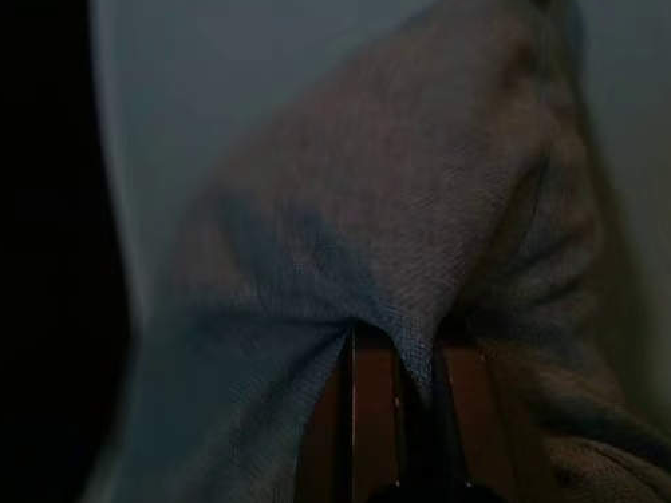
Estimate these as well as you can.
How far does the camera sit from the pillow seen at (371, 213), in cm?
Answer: It's 10.2 centimetres away.
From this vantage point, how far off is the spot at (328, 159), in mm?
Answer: Looks like 117 millimetres.
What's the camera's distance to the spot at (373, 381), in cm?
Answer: That's 8.1 centimetres.
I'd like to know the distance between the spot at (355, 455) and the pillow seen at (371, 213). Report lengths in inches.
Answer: roughly 1.9 inches
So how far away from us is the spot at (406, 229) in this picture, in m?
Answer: 0.097 metres from the camera.
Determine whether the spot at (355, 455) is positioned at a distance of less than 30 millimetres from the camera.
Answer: no
